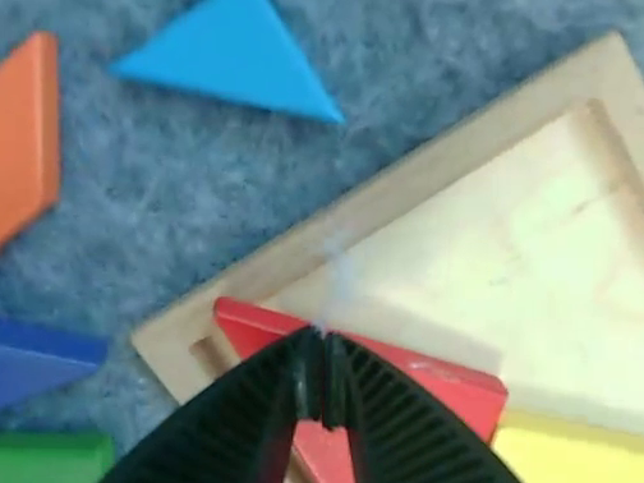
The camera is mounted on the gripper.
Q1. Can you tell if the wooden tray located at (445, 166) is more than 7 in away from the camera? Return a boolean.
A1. false

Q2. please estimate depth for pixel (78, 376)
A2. 5.3 in

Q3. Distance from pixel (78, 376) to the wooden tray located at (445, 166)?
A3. 3.7 in

